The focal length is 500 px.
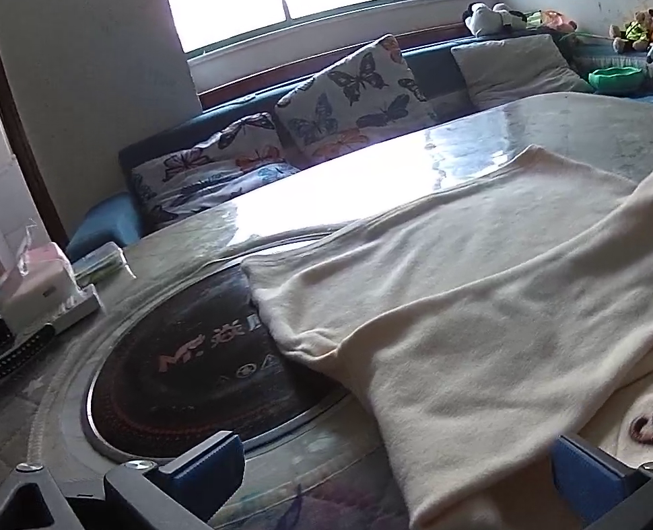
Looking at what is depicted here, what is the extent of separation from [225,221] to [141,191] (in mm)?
1461

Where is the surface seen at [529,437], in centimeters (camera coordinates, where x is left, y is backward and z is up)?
(-6.5, -14.5, -5.6)

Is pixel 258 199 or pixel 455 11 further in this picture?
pixel 455 11

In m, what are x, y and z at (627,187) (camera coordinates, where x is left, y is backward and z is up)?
(-0.214, -0.312, 0.062)

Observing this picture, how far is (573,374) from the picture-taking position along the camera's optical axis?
16.8 cm

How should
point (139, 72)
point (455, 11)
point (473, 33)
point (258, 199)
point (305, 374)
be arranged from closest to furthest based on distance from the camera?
point (305, 374) → point (258, 199) → point (139, 72) → point (473, 33) → point (455, 11)

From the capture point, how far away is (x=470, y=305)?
0.223 m

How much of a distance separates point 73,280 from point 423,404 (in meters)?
0.410

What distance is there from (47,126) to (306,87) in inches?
44.34

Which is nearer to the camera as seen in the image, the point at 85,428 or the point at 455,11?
the point at 85,428

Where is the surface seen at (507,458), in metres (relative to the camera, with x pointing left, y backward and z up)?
(-0.055, -0.138, -0.059)

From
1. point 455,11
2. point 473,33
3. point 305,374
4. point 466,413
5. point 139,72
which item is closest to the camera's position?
point 466,413

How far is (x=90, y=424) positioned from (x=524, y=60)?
93.09 inches

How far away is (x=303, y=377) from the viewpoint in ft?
0.841

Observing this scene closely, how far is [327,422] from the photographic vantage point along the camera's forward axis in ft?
0.716

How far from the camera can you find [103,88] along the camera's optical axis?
1.891 metres

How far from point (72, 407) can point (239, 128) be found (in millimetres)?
1753

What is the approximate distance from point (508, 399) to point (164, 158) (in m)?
1.909

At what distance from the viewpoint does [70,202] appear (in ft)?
6.471

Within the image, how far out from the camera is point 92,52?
1.825 m

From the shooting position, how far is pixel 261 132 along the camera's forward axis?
1.947m

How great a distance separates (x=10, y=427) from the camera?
11.76 inches

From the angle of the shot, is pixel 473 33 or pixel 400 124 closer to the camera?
pixel 400 124
